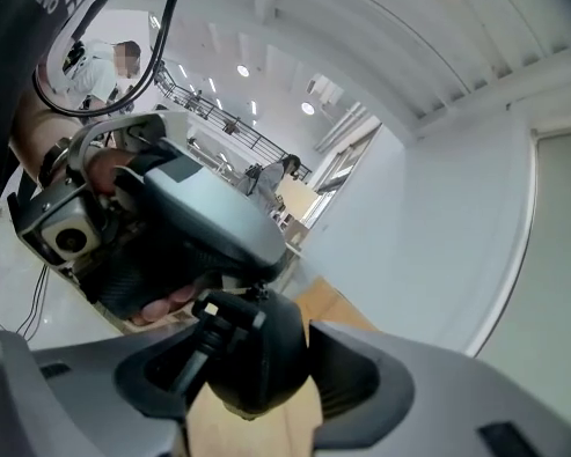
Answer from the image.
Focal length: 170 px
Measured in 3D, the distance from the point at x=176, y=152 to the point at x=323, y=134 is 255.1 inches.
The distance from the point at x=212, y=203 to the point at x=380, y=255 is 50.8 inches.
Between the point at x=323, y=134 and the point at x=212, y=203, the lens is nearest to the point at x=212, y=203.
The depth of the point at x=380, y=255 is 45.3 inches.
